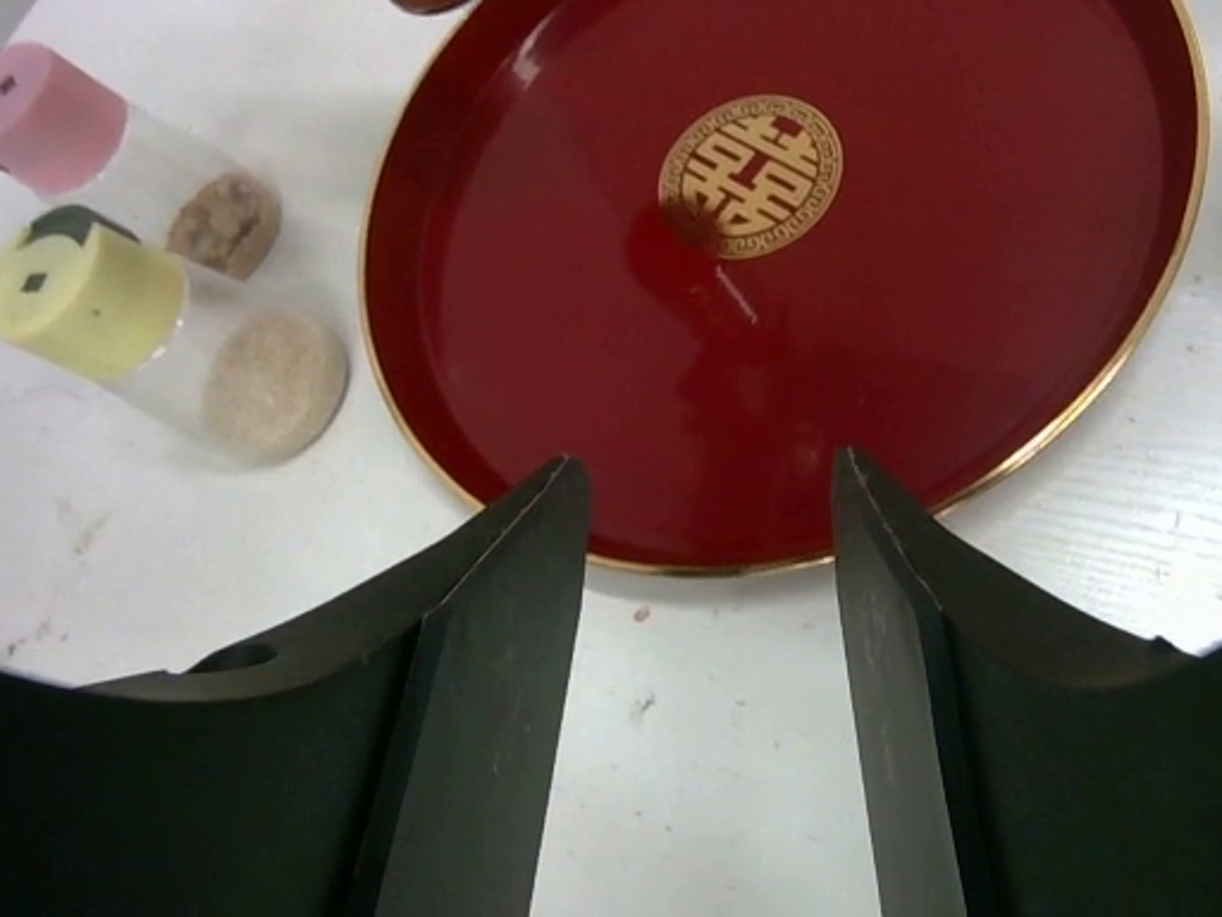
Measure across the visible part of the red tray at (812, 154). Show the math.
Real span ≈ 29.3 cm
Edges: (379, 373), (1186, 21)
Span in the image = √((1186 - 379)² + (373 - 21)²) = 880 px
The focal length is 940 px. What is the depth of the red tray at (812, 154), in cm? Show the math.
Distance = focal length × real span / span in the image = 940 × 29.3 / 880 = 31.3 cm
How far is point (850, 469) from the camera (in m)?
0.132
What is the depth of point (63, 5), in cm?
55.8
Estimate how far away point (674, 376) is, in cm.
32.2
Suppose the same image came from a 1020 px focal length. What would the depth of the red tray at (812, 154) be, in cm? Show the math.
Distance = focal length × real span / span in the image = 1020 × 29.3 / 880 = 34.0 cm
